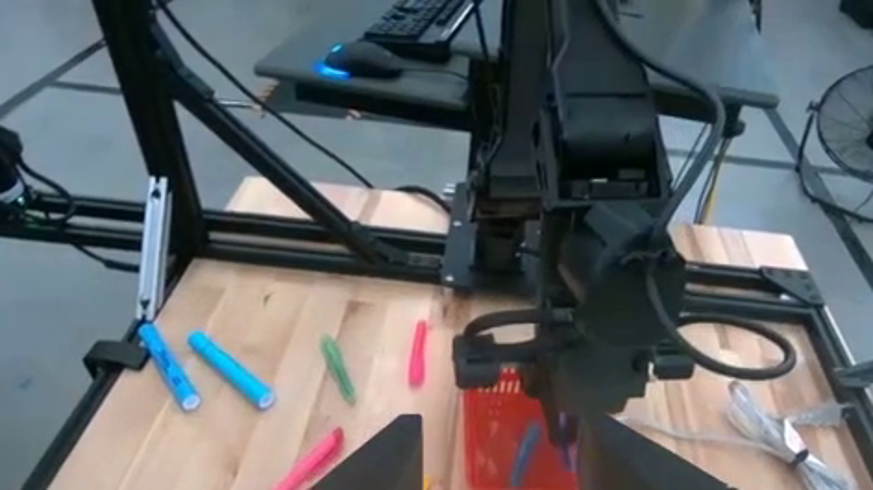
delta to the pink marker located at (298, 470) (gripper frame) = 0.14 m to the left, then 0.24 m down, then 0.35 m forward
